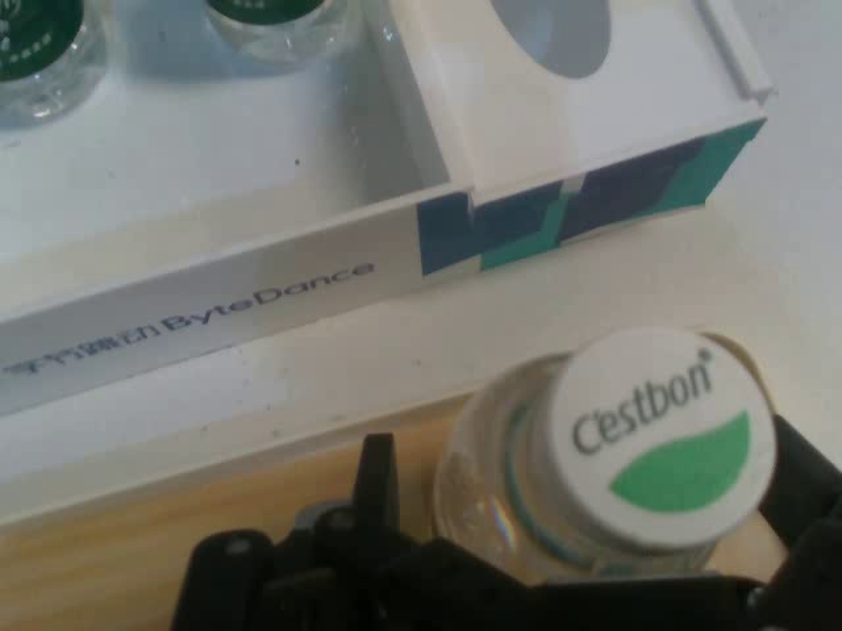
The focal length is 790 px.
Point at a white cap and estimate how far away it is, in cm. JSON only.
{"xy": [653, 439], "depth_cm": 12.2}
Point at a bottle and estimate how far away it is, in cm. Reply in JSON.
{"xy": [609, 459], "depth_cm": 12.1}
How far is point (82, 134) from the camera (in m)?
0.340
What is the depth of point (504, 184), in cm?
25.4
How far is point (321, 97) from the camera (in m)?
0.346
